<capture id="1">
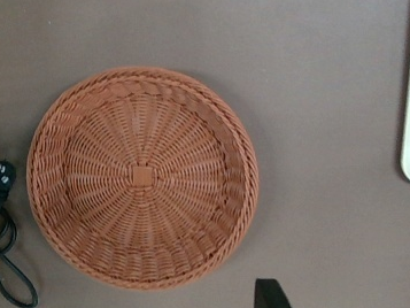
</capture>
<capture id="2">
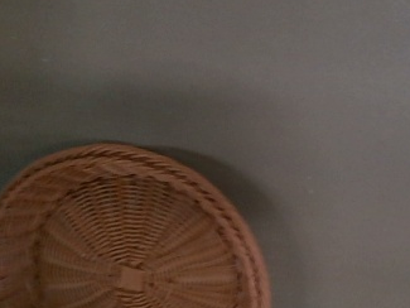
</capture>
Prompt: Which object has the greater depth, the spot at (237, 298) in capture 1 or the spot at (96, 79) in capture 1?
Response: The spot at (237, 298) in capture 1.

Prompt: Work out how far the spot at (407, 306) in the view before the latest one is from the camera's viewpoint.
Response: 668 millimeters.

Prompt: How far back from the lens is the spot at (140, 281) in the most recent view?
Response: 522 millimeters.

